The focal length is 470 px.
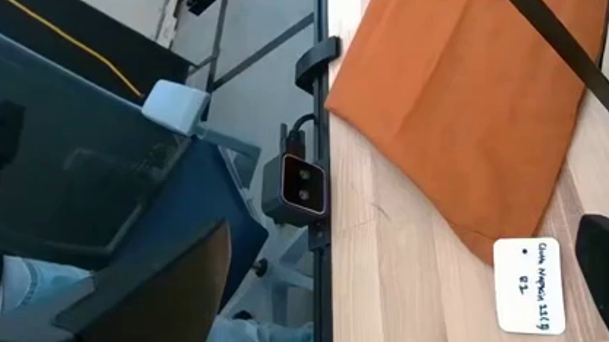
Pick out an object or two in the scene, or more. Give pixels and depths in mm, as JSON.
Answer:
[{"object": "white label", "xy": [529, 287], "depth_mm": 240}, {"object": "orange-brown flat sheet", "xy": [487, 79], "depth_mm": 309}]

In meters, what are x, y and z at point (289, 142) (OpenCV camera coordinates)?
(-0.011, -0.024, 0.401)

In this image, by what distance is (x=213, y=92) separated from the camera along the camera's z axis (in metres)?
2.786

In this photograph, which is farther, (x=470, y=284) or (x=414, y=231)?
(x=414, y=231)

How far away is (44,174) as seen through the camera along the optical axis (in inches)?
49.31

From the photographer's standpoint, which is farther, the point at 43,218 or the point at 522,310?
the point at 43,218

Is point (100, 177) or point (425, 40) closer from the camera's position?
point (425, 40)

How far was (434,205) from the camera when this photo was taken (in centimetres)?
29.9

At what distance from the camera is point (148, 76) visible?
2.792 metres

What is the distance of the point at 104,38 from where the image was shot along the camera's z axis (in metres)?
2.636

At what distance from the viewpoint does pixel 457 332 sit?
26.4 cm

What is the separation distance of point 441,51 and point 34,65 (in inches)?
40.54

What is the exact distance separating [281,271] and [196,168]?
438 millimetres

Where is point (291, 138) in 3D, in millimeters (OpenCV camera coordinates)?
(-10, -28, 406)

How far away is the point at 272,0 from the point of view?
106.40 inches

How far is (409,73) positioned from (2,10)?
241.9 centimetres

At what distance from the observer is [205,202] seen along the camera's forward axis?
3.779 ft

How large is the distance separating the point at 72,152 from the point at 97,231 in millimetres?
256
